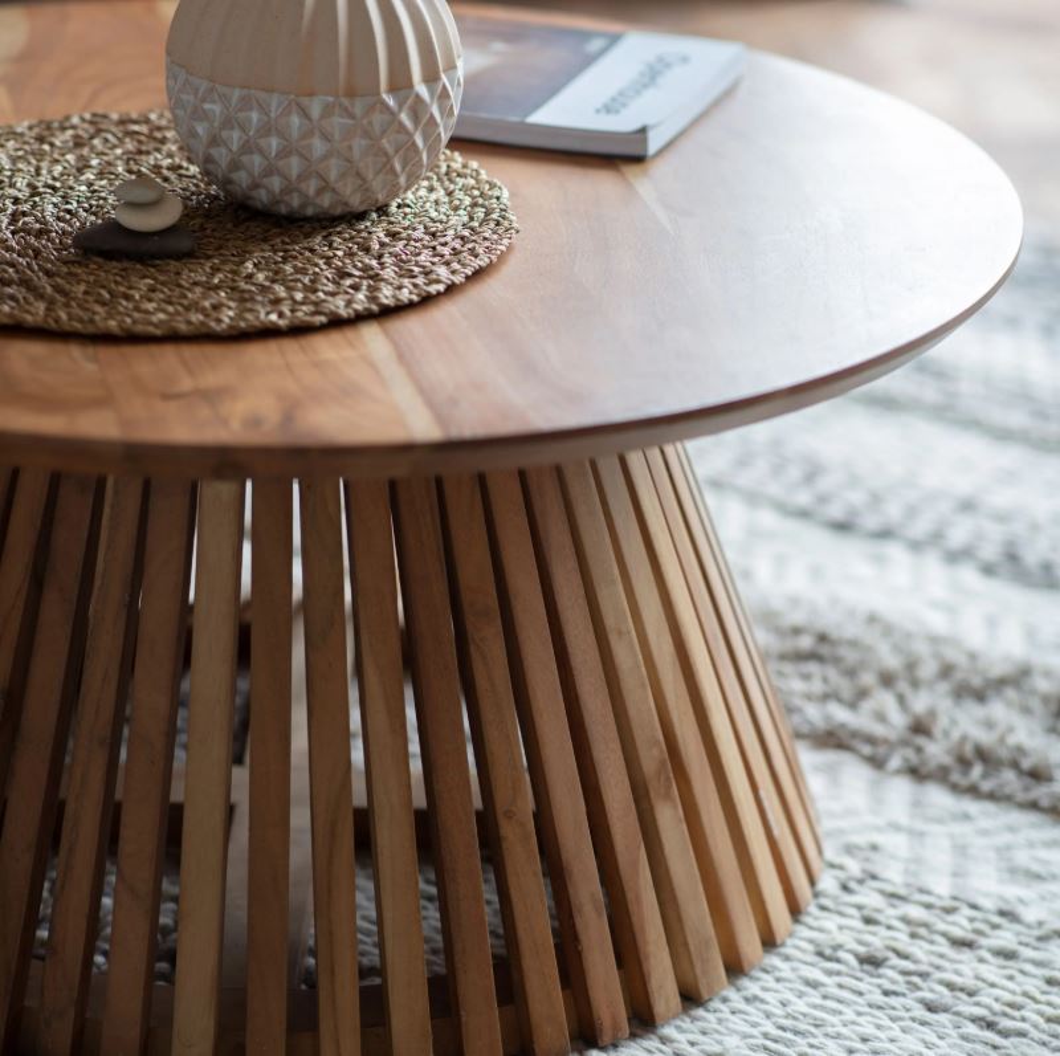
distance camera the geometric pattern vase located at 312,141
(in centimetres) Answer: Around 110.6 cm
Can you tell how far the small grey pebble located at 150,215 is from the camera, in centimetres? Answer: Around 110.1 cm
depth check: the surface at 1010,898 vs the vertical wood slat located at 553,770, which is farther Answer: The surface at 1010,898
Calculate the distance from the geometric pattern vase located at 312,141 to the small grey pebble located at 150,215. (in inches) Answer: Around 3.4 in
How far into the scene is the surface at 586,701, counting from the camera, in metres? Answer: Around 1.175 m
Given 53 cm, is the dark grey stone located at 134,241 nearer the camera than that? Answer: No
